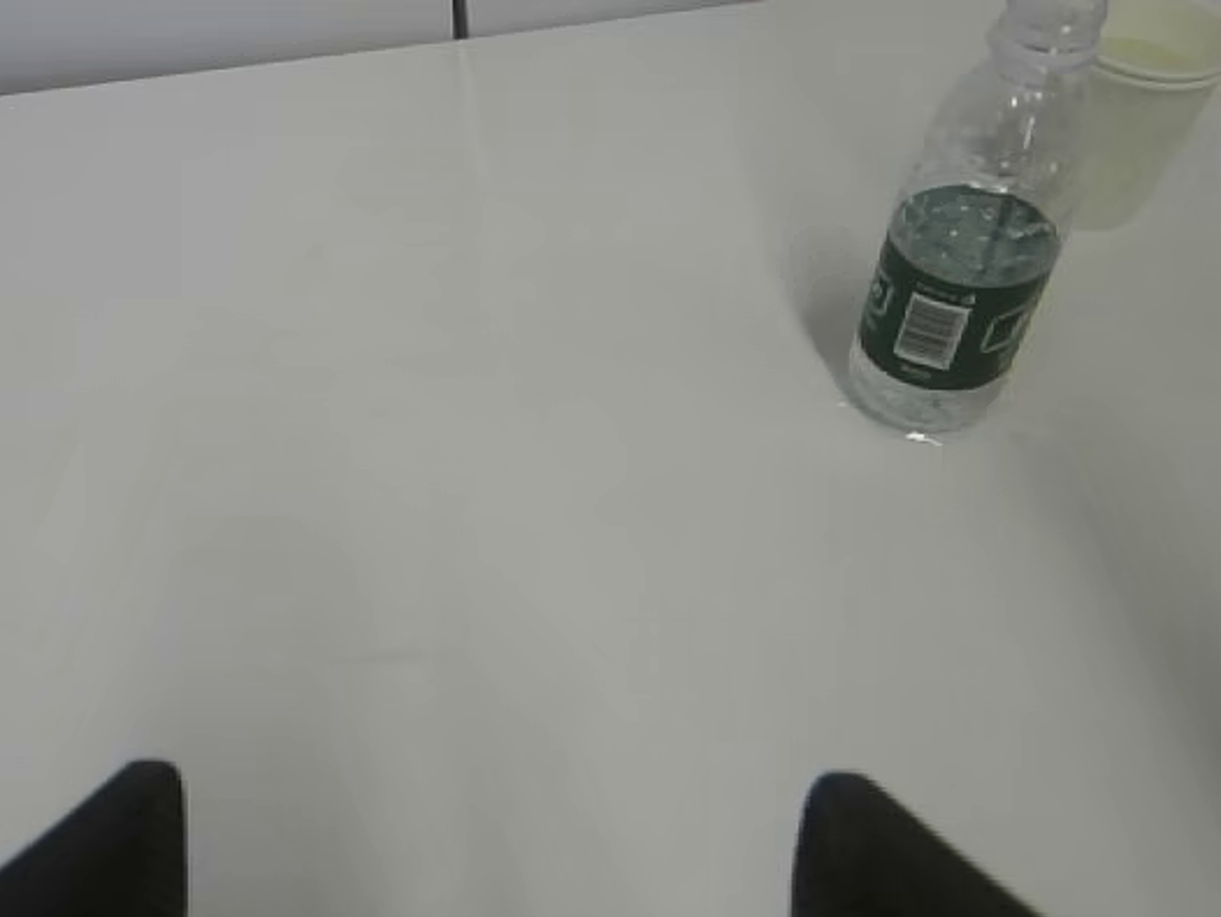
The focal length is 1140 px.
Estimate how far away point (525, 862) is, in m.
0.361
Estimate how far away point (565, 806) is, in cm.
37.2
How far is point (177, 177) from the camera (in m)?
0.611
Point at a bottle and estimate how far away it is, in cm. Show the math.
Position in the image: (985, 203)
Edge pixels: (909, 179), (1061, 236)
Size in pixels = sqrt((1061 - 909)^2 + (236 - 179)^2) = 162 px
Real size ≈ 5.6 cm
Depth = focal length * real size / size in pixels = 1140 * 5.6 / 162 = 39.4 cm
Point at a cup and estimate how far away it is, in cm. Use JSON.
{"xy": [1157, 75], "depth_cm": 50.3}
